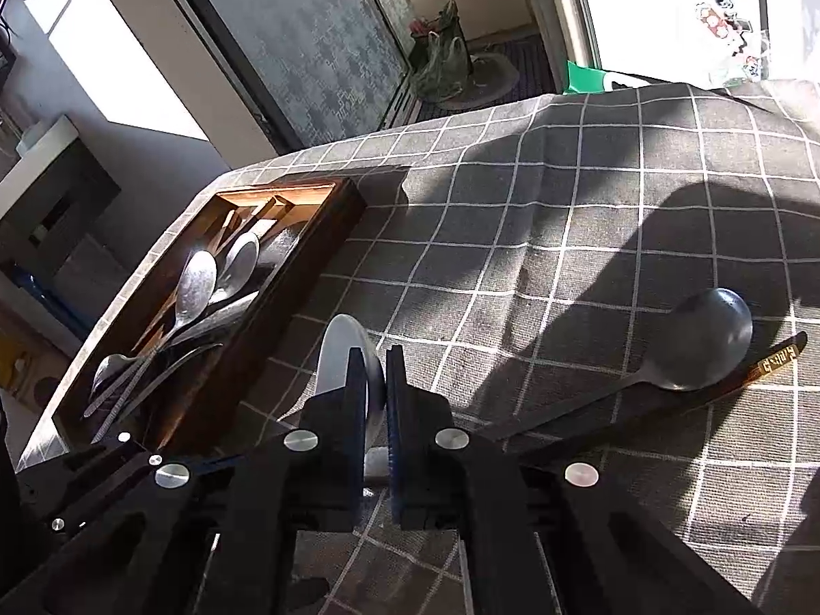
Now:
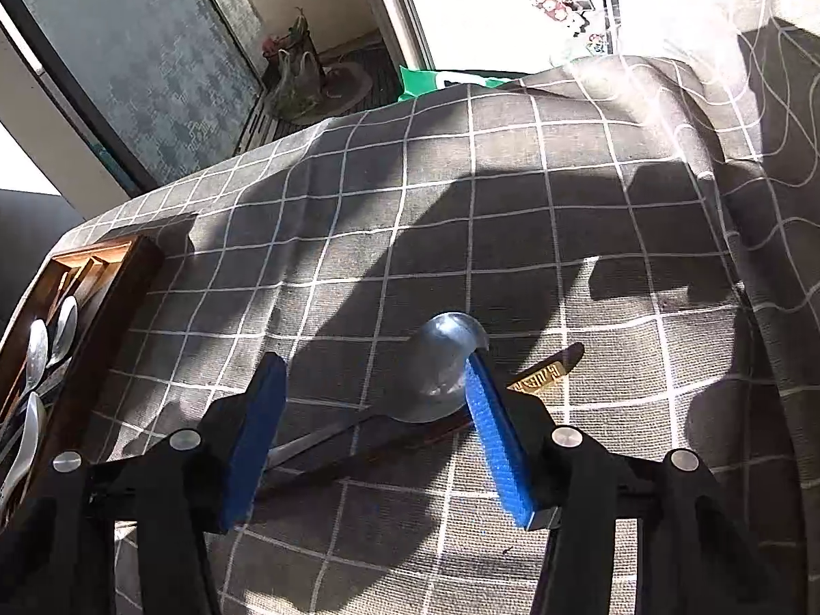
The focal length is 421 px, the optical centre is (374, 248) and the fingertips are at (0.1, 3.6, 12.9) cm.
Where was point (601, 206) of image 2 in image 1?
[811, 215]
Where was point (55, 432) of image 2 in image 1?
[223, 376]
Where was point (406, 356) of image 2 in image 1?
[671, 327]
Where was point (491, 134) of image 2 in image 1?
[717, 134]
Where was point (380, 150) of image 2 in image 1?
[616, 131]
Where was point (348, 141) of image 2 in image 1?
[582, 117]
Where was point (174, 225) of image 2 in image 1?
[378, 175]
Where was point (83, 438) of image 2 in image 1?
[251, 386]
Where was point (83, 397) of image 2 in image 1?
[265, 341]
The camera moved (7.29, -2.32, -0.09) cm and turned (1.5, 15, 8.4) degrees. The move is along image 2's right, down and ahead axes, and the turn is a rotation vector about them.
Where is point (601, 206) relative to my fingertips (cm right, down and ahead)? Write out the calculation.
Same point in image 1: (811, 215)
Lens distortion: too large to triangulate
Estimated depth ≈ 18.2 cm
Right of the camera ≈ 11.0 cm
Down from the camera ≈ -2.1 cm
Offset = (right, down, depth) − fingertips = (11.0, -2.1, 18.2) − (0.1, 3.6, 12.9) = (10.9, -5.7, 5.3) cm
Between the fingers? no
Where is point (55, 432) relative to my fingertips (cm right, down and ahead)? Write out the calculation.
Same point in image 1: (223, 376)
Lens distortion: too large to triangulate
Estimated depth ≈ 18.6 cm
Right of the camera ≈ -19.9 cm
Down from the camera ≈ 11.5 cm
Offset = (right, down, depth) − fingertips = (-19.9, 11.5, 18.6) − (0.1, 3.6, 12.9) = (-20.0, 7.9, 5.7) cm
Between the fingers? no
